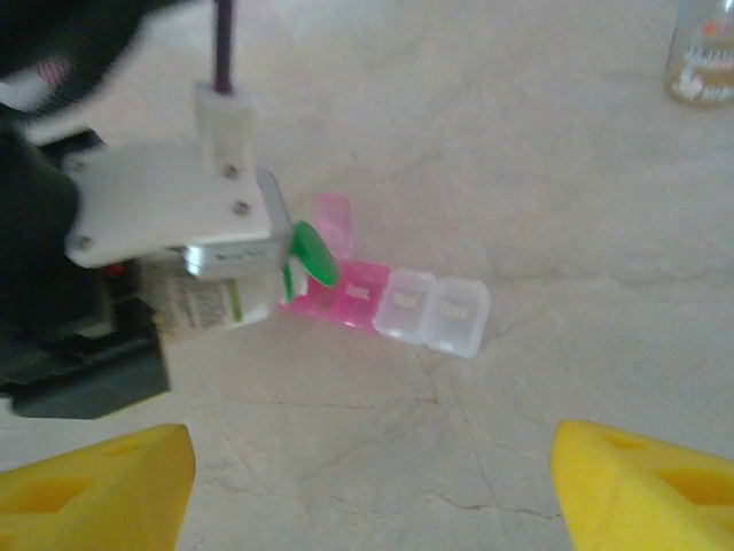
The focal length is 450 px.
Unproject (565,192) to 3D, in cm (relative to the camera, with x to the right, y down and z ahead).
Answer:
(12.5, -5.2, 27.4)

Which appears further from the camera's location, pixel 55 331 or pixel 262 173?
pixel 262 173

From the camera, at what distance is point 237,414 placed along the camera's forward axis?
0.28m

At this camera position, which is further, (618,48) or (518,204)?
(618,48)

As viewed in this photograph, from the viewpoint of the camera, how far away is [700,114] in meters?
0.27

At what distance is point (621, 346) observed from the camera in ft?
0.73

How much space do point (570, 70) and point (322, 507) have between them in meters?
0.33

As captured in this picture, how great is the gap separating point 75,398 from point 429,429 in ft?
0.54

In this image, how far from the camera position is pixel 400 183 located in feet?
1.06

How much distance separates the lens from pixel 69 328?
0.489 ft

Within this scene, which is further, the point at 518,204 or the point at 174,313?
the point at 518,204

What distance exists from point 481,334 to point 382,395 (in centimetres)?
6.6

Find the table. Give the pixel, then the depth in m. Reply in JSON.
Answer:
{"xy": [516, 150], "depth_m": 0.302}

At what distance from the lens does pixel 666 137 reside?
0.27 m

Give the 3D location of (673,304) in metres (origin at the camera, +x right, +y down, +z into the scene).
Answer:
(0.157, 0.014, 0.224)

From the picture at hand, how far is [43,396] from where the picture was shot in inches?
6.55

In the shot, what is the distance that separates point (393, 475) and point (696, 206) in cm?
21.8

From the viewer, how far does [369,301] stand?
261 millimetres
